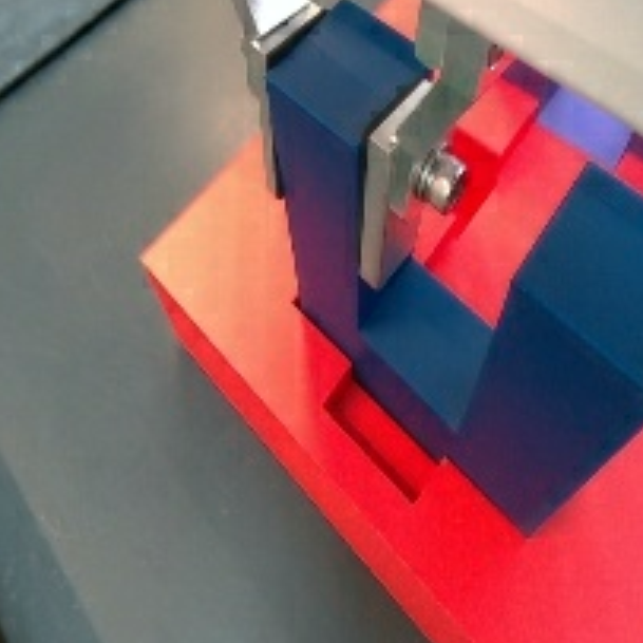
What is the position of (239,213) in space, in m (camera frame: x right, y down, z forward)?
(-0.036, -0.036, 0.216)

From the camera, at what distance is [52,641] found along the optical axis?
0.202 m

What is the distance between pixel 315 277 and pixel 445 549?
0.078 metres

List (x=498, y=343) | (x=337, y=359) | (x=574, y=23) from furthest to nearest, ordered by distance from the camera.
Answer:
(x=337, y=359) > (x=498, y=343) > (x=574, y=23)

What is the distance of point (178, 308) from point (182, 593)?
0.090 m

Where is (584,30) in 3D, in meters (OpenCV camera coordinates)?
(0.034, -0.028, 0.064)

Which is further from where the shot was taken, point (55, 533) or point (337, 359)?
point (55, 533)

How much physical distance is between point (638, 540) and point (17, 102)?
0.402 metres

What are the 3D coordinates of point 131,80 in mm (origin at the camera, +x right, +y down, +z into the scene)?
(-133, -127, 341)

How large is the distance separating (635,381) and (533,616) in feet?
0.266

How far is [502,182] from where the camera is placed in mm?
225

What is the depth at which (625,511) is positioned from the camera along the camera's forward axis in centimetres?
15.6

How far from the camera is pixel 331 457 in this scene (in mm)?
170

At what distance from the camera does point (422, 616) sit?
0.580ft

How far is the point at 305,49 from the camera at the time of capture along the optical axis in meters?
0.128

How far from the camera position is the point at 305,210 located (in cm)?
14.8

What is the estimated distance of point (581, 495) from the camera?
15.9cm

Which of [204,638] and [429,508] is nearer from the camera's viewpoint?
[429,508]

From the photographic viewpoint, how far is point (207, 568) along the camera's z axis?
20.9 centimetres

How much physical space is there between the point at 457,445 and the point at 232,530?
0.107 metres

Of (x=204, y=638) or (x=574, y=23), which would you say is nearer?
(x=574, y=23)

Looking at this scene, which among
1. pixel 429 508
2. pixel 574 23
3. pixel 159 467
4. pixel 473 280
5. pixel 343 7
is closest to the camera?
pixel 574 23

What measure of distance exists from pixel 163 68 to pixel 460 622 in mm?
321
